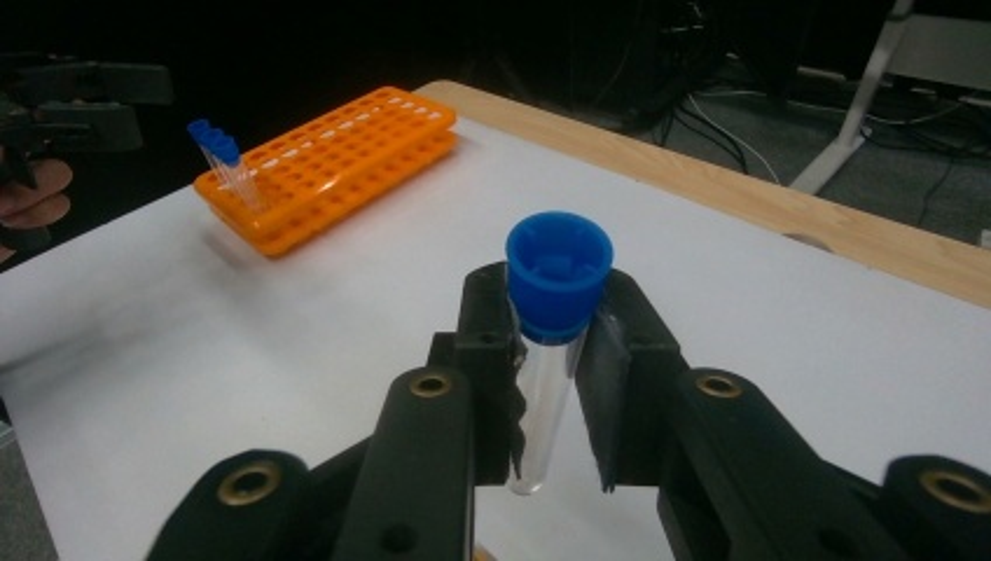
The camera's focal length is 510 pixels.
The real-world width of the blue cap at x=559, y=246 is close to 16 mm.
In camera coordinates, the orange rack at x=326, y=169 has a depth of 469 mm.
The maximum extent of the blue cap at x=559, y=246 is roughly 22 mm.
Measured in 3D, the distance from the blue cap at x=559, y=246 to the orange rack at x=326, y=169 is 429 mm.
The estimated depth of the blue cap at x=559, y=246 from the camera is 87 mm.
